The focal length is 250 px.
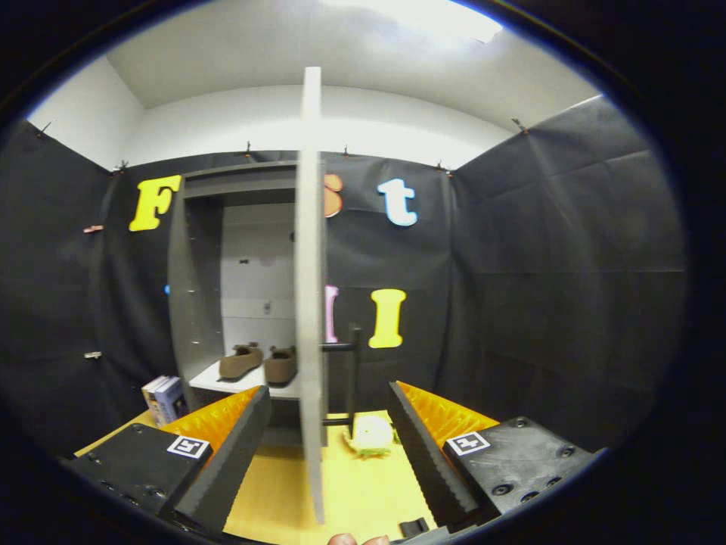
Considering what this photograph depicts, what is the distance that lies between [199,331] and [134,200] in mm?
862

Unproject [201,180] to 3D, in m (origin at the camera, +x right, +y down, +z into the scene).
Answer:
(-0.393, -0.273, 0.485)

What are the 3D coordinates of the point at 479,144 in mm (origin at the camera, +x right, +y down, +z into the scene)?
(856, -1037, 1399)

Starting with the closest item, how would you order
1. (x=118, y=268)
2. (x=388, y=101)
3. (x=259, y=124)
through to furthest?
(x=118, y=268)
(x=259, y=124)
(x=388, y=101)

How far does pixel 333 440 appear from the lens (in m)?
0.652

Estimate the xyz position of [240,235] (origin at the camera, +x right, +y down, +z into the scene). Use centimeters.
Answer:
(-40.1, -14.8, 74.5)

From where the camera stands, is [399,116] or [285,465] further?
[399,116]

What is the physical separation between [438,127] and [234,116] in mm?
1257

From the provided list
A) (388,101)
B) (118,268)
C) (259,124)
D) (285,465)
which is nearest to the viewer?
(285,465)

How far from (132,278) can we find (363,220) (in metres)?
1.096

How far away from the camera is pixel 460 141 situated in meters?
1.353

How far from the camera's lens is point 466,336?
107.7 cm

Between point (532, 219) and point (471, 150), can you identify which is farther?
point (471, 150)

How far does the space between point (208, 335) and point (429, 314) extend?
96.2 cm

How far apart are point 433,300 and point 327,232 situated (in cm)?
62.4

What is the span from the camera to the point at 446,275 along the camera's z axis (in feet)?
3.942

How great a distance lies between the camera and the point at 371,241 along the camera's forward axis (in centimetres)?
110.6

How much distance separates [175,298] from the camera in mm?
458

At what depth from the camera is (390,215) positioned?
3.742 ft

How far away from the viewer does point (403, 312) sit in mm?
1129

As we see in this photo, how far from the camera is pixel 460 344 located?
1.119 metres

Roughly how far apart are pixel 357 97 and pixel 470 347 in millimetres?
1760

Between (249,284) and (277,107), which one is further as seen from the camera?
(277,107)
